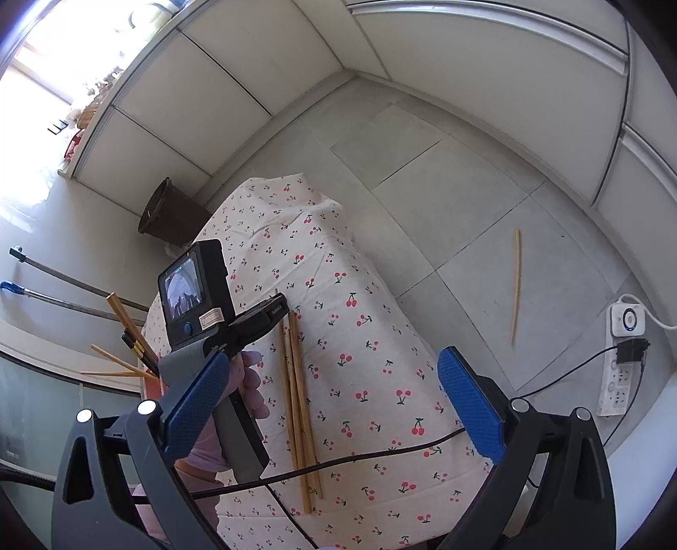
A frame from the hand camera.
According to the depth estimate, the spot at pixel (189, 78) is 0.685 m from the camera.
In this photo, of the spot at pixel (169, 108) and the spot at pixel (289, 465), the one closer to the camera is the spot at pixel (289, 465).
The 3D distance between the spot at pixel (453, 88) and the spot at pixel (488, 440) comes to 0.702 m.
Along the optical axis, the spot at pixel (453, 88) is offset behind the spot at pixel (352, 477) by 0.245 m.
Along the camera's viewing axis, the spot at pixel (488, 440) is 0.062 m out.
